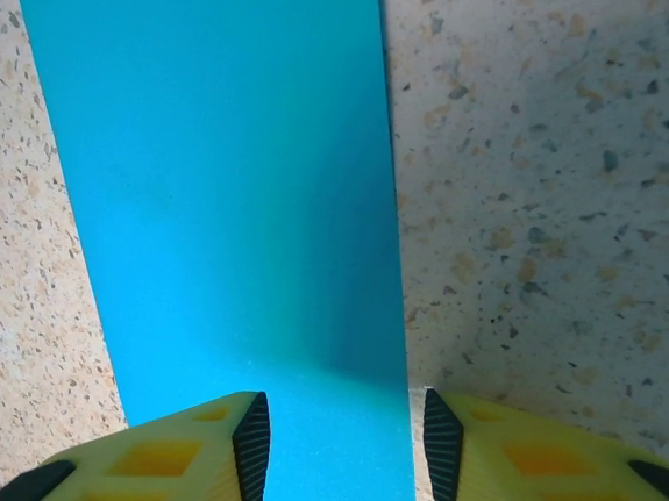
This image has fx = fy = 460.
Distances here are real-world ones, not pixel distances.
How far is it from the point at (x=324, y=186) over to the point at (x=15, y=419)? Reply in plain English.
=> About 0.192 m.
Depth to the point at (x=15, y=419), please. Reply in plain English.
=> The depth is 0.198 m.
distance from camera to the point at (x=324, y=186)? Reply in plain English.
=> Approximately 0.094 m.
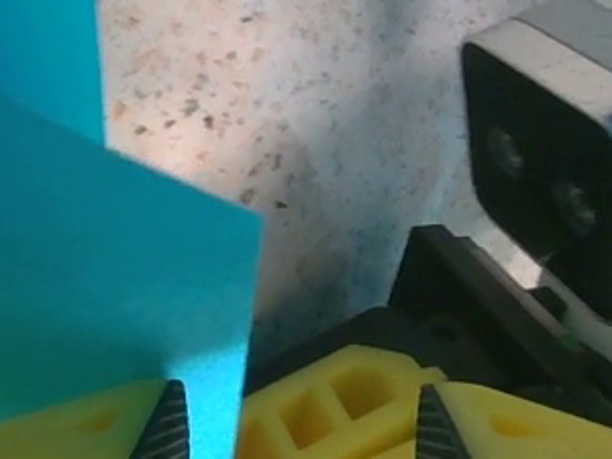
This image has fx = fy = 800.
How far is it from the point at (x=545, y=335) over to the point at (x=549, y=149)? Reply in plain English.
=> About 0.048 m.
Depth to the point at (x=525, y=3), please. Reply in plain English.
=> The depth is 0.241 m.
distance from camera to the point at (x=315, y=245)? Reply in plain English.
=> Approximately 0.179 m.
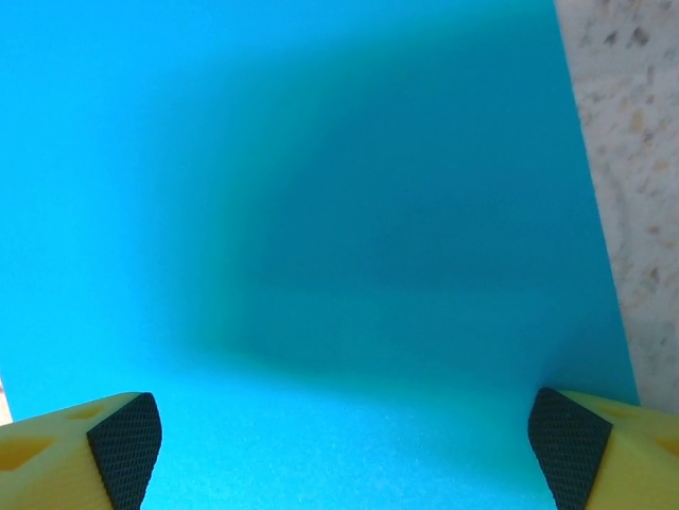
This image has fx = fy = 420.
How far is it from the point at (x=625, y=177) over to the point at (x=369, y=306)? Reply in plain English.
=> About 0.060 m.
Depth to the point at (x=457, y=191), please. Reply in plain English.
=> The depth is 0.092 m.
distance from camera to the point at (x=498, y=274)? Reply in plain English.
=> Approximately 0.092 m.
